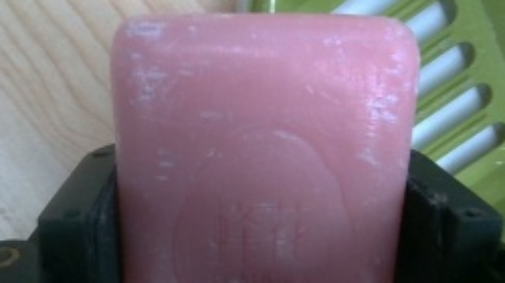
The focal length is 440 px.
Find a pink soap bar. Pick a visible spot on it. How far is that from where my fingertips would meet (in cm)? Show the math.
Where the fingertips would meet: at (260, 187), depth ≈ 11.2 cm
Pink soap bar: at (257, 203), depth ≈ 7.6 cm
Forward = object depth - fingertip depth = 7.6 - 11.2 = -3.6 cm
Right of the fingertips ≈ -0.3 cm
Down from the fingertips ≈ 0.1 cm
Distance = √(forward² + right² + down²) = √((-3.6)² + (-0.3)² + 0.1²) = 3.6 cm
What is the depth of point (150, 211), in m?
0.079
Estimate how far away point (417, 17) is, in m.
0.147
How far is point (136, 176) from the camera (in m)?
0.078
